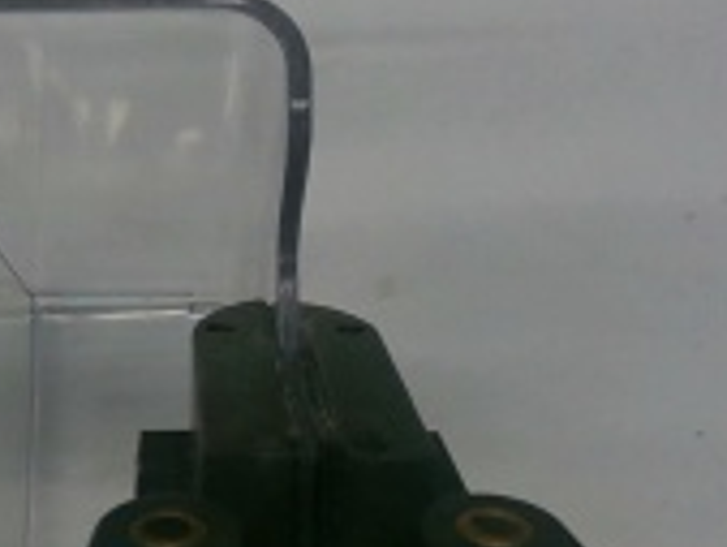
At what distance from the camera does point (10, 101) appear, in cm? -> Seen from the camera, point (10, 101) lies at a depth of 17.5 centimetres.
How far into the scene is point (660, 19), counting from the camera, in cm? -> The camera is separated from point (660, 19) by 20.6 centimetres.
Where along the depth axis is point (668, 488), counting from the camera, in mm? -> Along the camera's viewing axis, point (668, 488) is 184 millimetres out.
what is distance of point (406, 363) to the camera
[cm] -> Point (406, 363) lies at roughly 18.3 centimetres from the camera.
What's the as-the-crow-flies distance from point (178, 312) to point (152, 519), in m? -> A straight line from point (178, 312) to point (152, 519) would be 0.112 metres long.
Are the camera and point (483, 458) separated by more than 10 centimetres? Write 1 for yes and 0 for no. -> 1
